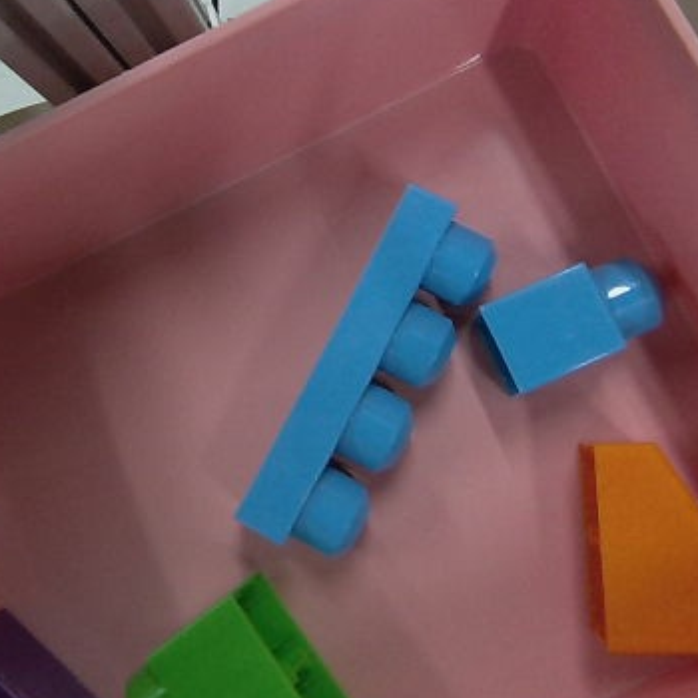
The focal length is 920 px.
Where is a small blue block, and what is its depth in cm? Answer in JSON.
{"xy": [346, 415], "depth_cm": 30.9}
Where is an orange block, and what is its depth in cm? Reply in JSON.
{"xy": [671, 591], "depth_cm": 28.1}
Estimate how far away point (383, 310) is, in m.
0.313
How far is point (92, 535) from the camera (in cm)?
34.4
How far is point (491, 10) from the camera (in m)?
0.324
